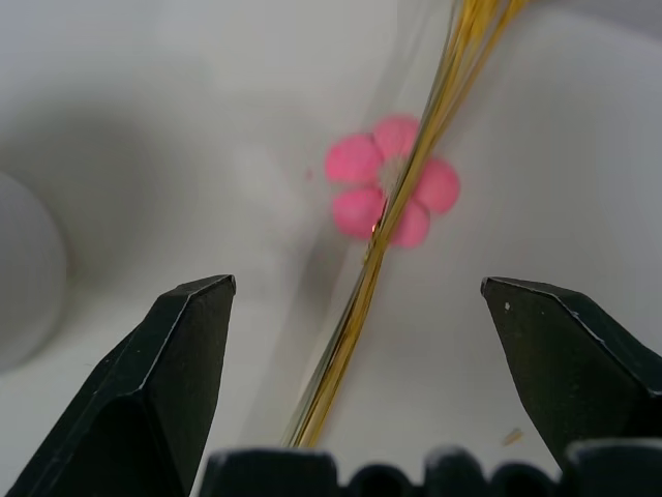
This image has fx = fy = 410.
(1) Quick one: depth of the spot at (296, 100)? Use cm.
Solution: 15 centimeters
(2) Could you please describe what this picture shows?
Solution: A bundle of thin golden-yellow strands lies across a pink flower-shaped object on a white surface, with dark gripper jaws on either side and part of a rounded white object at the left edge.
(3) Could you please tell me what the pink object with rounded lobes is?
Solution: It looks like a pink flower with rounded petals.
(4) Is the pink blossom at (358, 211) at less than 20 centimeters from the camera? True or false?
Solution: true
